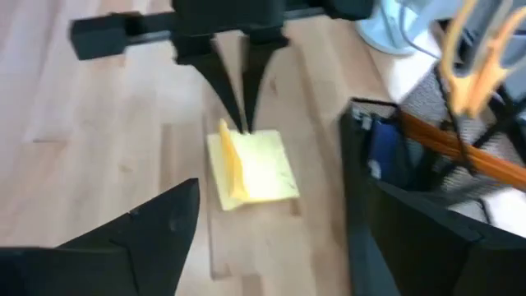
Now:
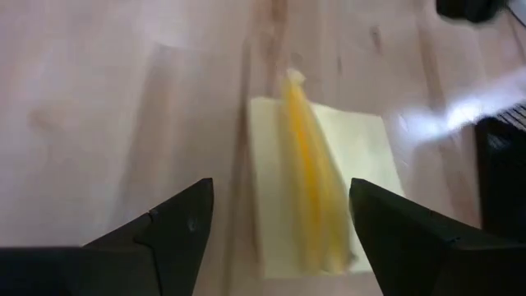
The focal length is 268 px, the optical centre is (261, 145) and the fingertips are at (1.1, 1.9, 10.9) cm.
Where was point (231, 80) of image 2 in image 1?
[197, 132]
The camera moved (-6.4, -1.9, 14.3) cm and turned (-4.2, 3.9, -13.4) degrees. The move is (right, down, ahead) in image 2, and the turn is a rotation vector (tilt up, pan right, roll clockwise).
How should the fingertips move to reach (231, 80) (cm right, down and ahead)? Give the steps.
Match in image 1: (197, 132)
Lens distortion: small
Corrected for the turn = (197, 132) rotated by (4.2, -3.9, 13.4) degrees = (184, 95)
Shift in x = 184 - 231 = -47 px
Pixels from centre = 184 - 261 = -77 px
Depth = (focal length * move right - pixels from centre * move ahead) / shift = (268 * (-6.4) - (-77) * 14.3) / (-47) = (-1715.2 - (-1101.1)) / (-47) = -614.1 / (-47) = 13.1 cm
Right of the camera = (x - centre x) * depth / focal length = (231 - 261) * 13.1 / 268 = -1.5 cm
Down from the camera = (y - centre y) * depth / focal length = (80 - 145) * 13.1 / 268 = -3.2 cm
Offset = (right, down, depth) - fingertips = (-1.5, -3.2, 13.1) - (1.1, 1.9, 10.9) = (-2.6, -5.1, 2.2) cm
Is that point where the fingertips would close? no
